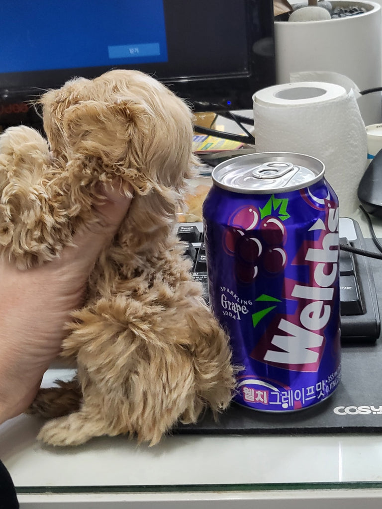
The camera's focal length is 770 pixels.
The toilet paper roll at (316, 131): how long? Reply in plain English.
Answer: I make the toilet paper roll at (316, 131) about 0.098 m.
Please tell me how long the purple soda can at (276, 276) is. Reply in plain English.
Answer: Around 0.124 m long.
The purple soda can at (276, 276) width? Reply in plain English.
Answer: Somewhere near 0.062 m.
